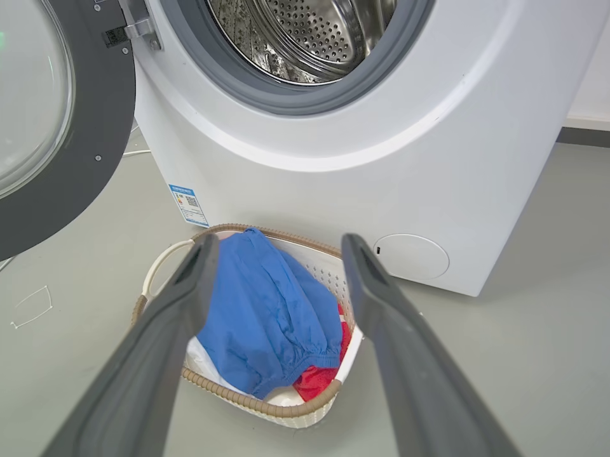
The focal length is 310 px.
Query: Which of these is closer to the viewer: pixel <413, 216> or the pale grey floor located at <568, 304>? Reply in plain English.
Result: Measured from the camera, the closer of pixel <413, 216> and the pale grey floor located at <568, 304> is pixel <413, 216>.
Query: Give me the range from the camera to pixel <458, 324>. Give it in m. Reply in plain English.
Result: Pixel <458, 324> sits 0.540m from the camera.
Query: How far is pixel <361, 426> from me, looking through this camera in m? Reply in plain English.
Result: The camera is separated from pixel <361, 426> by 0.445m.
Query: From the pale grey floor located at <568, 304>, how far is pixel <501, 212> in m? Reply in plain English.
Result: In the real scene, the pale grey floor located at <568, 304> and pixel <501, 212> are separated by 0.280m, point to point.
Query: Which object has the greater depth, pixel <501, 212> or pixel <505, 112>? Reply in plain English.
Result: Between pixel <501, 212> and pixel <505, 112>, the greater distance from the camera belongs to pixel <501, 212>.
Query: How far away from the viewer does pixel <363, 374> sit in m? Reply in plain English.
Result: The distance from the camera to pixel <363, 374> is 0.494m.
